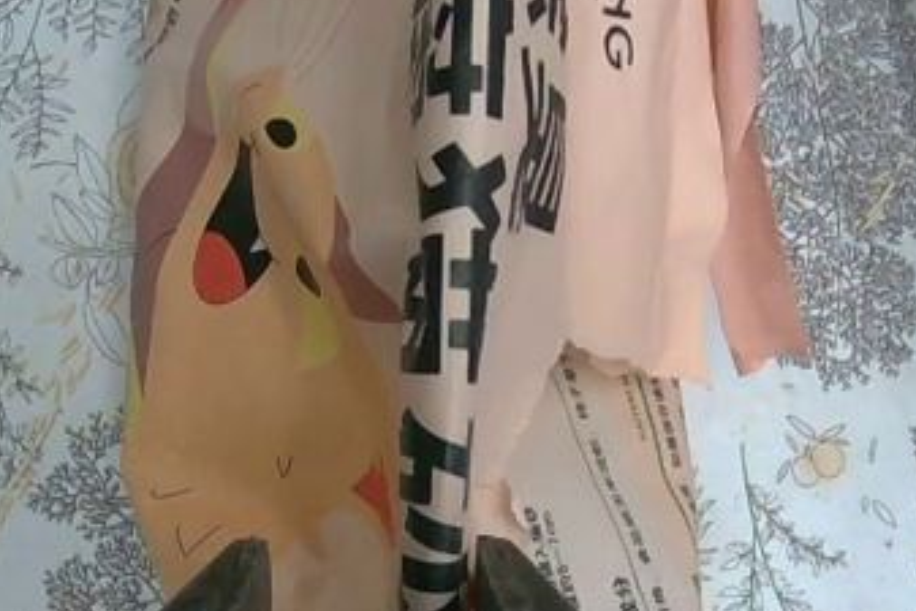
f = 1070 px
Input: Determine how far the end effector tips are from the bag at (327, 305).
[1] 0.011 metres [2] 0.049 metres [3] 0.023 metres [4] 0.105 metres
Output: [2]
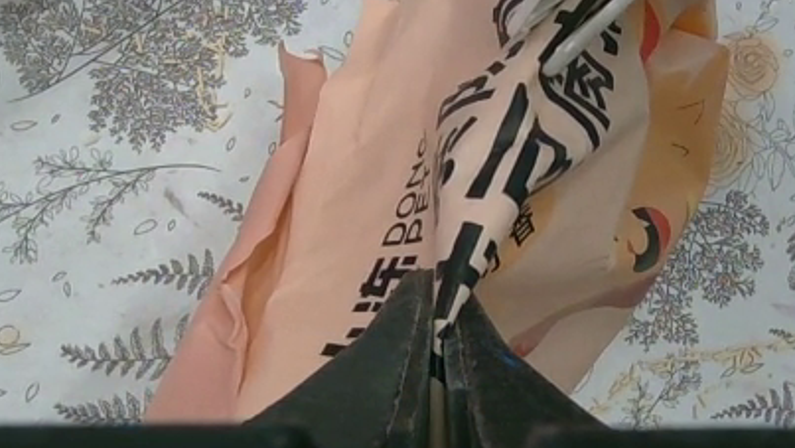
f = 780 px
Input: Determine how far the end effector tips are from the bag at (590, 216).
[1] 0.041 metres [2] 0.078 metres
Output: [1]
